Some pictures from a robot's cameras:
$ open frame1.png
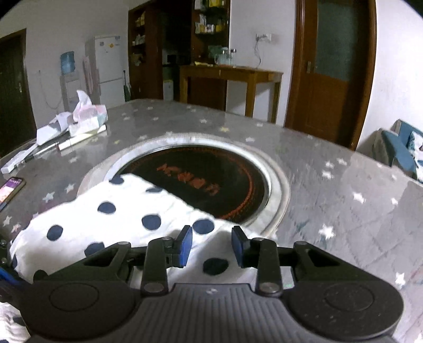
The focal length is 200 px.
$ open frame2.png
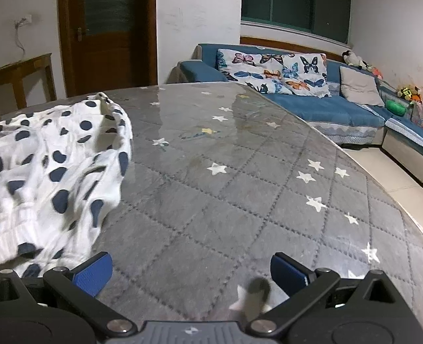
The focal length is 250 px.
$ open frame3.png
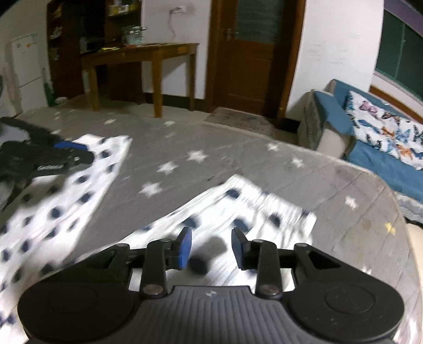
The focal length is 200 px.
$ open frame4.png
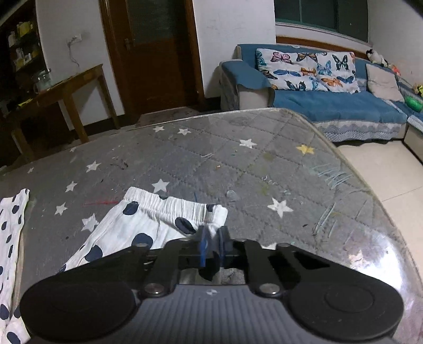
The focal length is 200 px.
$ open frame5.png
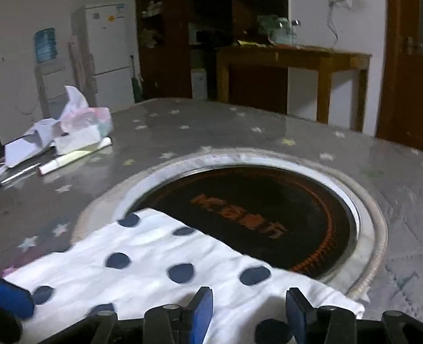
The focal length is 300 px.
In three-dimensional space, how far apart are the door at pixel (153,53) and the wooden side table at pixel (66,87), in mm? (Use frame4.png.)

Straight line: 1105mm.

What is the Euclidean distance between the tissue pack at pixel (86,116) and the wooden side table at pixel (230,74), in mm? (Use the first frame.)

About 1310mm, straight-line.

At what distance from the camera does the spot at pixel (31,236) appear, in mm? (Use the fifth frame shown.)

About 290mm.

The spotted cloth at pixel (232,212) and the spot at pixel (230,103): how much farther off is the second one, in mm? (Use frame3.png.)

1994mm.

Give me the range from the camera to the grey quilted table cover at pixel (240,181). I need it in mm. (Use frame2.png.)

It's roughly 255mm from the lens.

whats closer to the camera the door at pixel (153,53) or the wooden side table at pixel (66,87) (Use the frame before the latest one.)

Pretty sure it's the wooden side table.

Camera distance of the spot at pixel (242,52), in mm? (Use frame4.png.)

I'd estimate 1563mm.

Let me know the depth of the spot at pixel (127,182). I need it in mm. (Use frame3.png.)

I'd say 242mm.

